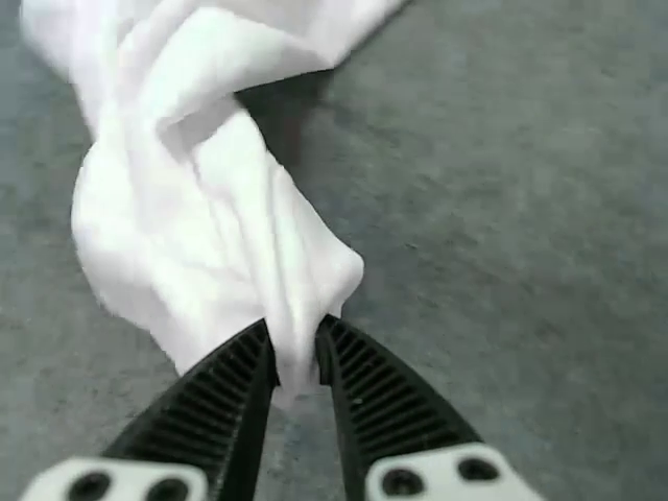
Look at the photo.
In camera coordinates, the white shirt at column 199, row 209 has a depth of 0.166 metres.
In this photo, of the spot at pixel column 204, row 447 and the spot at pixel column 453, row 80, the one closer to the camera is the spot at pixel column 204, row 447.
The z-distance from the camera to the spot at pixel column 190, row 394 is 0.094 metres.
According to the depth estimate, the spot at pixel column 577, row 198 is 0.254 metres from the camera.
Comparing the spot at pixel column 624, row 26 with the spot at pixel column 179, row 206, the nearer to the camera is the spot at pixel column 179, row 206.
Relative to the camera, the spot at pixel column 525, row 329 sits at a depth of 0.250 metres.
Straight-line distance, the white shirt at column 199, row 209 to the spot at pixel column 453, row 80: 0.168 metres.
